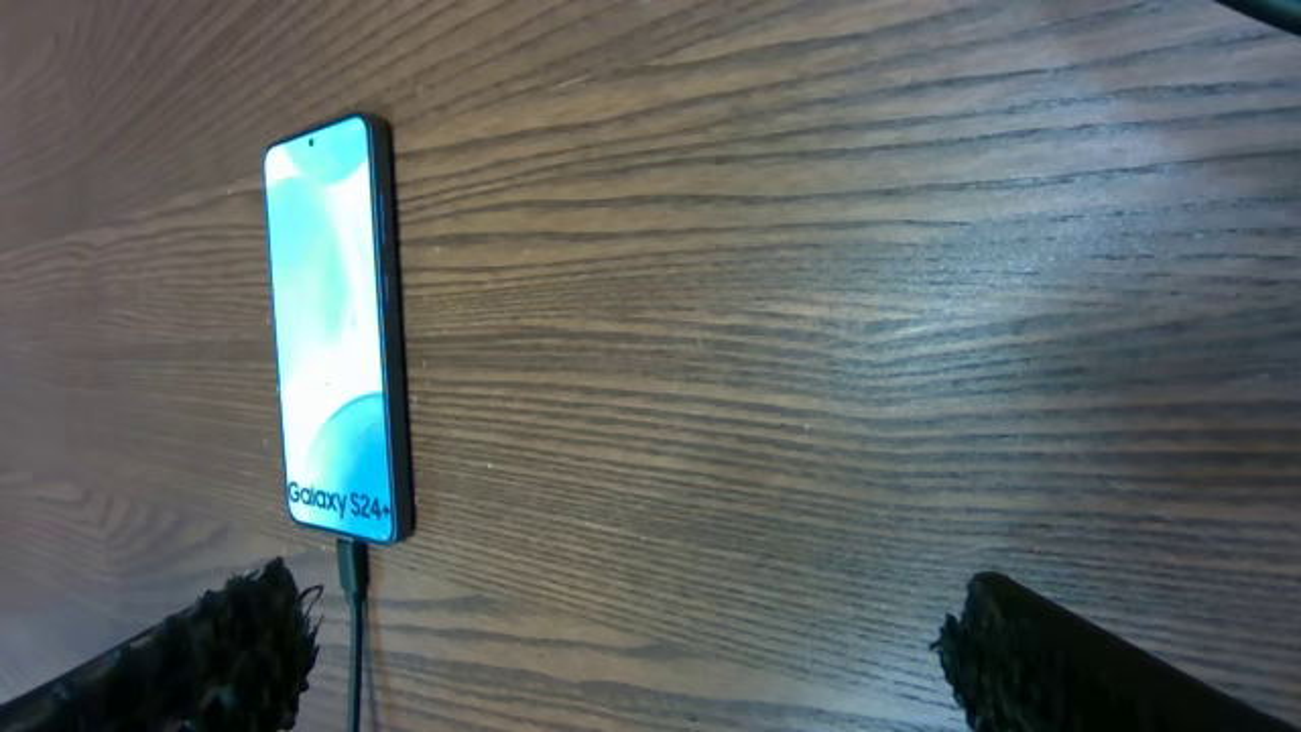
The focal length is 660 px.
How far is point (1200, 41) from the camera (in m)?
0.117
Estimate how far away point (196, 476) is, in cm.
34.4
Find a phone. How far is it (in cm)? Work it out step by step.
Location: (328, 165)
Edge pixels: (325, 124), (351, 536)
Apparent size = √((351 − 325)² + (536 − 124)²) = 413 px
Real size ≈ 15.6 cm
Depth = focal length × real size ÷ apparent size = 660 × 15.6 ÷ 413 = 24.9 cm
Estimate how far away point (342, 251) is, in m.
0.245
